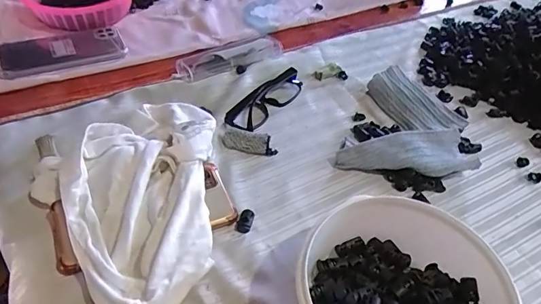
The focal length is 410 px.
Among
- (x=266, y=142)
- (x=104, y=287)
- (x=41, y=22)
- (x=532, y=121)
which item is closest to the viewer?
(x=104, y=287)

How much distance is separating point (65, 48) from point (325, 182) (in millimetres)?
530

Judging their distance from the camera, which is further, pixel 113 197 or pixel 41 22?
pixel 41 22

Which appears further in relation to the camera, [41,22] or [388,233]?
[41,22]

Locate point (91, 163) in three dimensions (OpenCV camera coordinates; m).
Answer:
(-0.187, 0.012, 0.433)

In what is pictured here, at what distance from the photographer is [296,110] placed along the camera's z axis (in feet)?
1.846

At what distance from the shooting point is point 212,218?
41.9 cm

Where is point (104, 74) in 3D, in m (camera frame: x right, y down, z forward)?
(-0.253, -0.118, 0.630)

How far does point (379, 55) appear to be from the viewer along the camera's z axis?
0.685 m

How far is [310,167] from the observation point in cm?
49.0

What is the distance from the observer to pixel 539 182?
1.613 ft

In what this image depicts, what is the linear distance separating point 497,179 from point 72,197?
1.529ft

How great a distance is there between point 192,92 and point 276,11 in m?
0.306

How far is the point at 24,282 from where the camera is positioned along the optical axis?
14.40 inches

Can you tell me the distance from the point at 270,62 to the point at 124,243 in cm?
35.3

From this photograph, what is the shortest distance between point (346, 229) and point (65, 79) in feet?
1.633

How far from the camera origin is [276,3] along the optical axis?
800 millimetres

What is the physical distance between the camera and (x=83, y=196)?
397 millimetres

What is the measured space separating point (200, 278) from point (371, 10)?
654 mm

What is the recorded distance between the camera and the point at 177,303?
344mm

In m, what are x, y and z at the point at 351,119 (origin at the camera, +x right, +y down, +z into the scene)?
(0.108, -0.044, 0.553)

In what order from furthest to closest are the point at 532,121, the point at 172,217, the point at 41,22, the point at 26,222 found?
the point at 41,22 > the point at 532,121 > the point at 26,222 > the point at 172,217
